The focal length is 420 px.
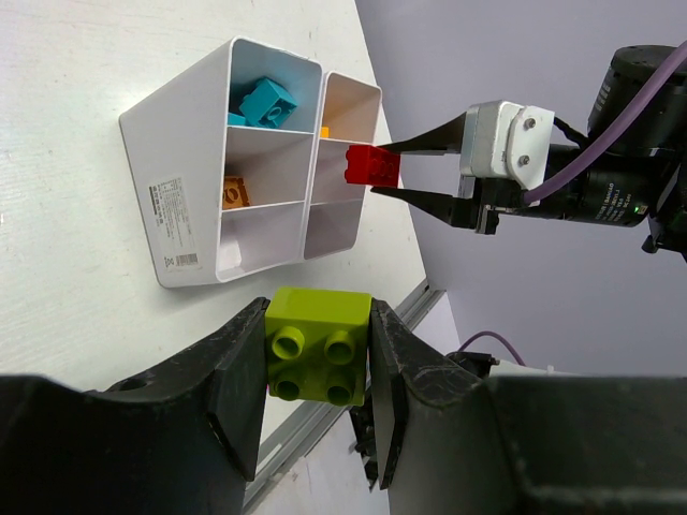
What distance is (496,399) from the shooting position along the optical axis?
0.127 ft

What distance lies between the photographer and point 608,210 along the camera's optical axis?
29.9 centimetres

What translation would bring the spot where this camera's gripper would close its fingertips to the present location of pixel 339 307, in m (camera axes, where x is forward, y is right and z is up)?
(-0.019, 0.007, 0.003)

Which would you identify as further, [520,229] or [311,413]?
[520,229]

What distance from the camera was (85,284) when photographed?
29.0 cm

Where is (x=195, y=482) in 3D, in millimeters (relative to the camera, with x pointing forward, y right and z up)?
(68, -23, -36)

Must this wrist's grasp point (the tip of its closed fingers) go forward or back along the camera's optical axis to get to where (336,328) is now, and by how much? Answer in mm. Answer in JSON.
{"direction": "back", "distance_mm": 25}

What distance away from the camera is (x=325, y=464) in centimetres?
46.9

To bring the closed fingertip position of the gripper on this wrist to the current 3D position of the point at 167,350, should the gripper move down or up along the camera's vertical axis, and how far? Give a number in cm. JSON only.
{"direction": "down", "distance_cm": 5.4}

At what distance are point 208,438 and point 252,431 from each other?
0.131ft

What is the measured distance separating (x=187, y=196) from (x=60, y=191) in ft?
0.276

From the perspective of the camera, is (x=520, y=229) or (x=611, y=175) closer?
(x=611, y=175)

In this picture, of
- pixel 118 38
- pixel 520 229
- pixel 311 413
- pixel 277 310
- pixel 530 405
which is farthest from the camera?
pixel 520 229

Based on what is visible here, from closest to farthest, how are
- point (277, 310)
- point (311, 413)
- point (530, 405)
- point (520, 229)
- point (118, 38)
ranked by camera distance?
1. point (530, 405)
2. point (277, 310)
3. point (118, 38)
4. point (311, 413)
5. point (520, 229)

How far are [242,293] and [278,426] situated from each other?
14.2 cm

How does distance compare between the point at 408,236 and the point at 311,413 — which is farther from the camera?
the point at 408,236

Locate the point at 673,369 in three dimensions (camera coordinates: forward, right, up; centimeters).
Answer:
(68.0, 55.2, -17.7)

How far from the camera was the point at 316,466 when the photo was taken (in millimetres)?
455

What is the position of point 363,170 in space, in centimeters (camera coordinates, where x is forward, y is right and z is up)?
(34.3, 2.3, 7.4)

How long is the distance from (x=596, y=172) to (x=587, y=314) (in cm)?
51.7

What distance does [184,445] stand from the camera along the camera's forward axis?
0.061m

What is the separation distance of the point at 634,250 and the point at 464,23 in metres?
0.447

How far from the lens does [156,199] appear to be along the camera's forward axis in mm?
314

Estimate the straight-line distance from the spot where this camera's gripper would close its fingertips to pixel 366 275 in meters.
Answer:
0.452

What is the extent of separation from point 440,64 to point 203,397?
747mm

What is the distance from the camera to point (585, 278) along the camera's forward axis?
699 millimetres

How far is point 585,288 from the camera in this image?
0.703 m
